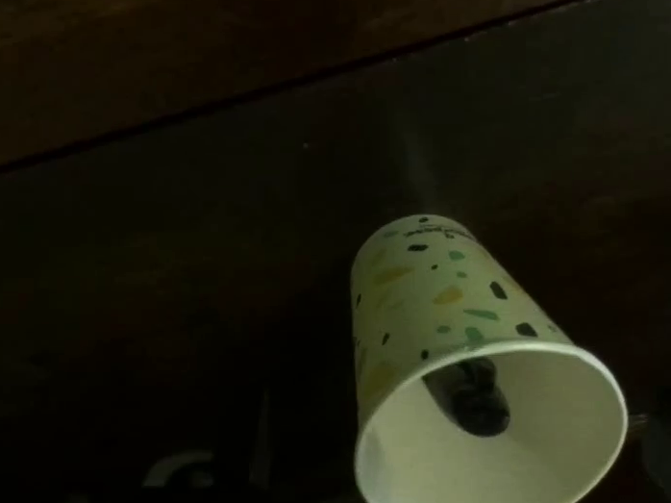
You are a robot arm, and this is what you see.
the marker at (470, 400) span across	1.6 cm.
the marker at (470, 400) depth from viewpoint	19.3 cm.
